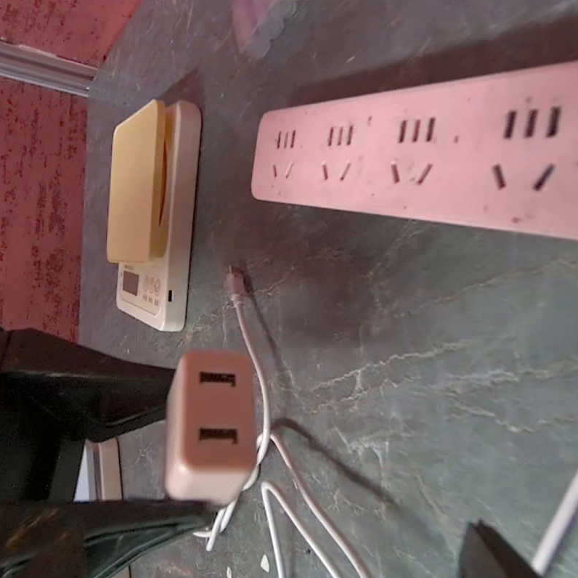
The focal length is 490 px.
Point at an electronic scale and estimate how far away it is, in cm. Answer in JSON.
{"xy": [155, 209], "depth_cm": 38.9}
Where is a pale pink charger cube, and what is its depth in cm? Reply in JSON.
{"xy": [210, 423], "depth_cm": 15.5}
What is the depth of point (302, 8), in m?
0.288
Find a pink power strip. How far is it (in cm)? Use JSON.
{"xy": [558, 172], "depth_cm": 13.4}
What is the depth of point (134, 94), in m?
0.552
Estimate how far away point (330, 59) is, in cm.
26.5
